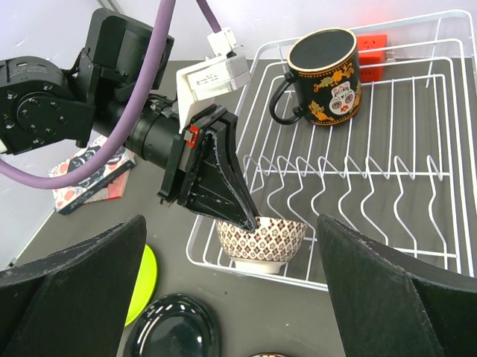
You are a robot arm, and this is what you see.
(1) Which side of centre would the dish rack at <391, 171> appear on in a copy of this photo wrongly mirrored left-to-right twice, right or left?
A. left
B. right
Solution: B
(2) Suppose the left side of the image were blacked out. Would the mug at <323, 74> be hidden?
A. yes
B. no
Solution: B
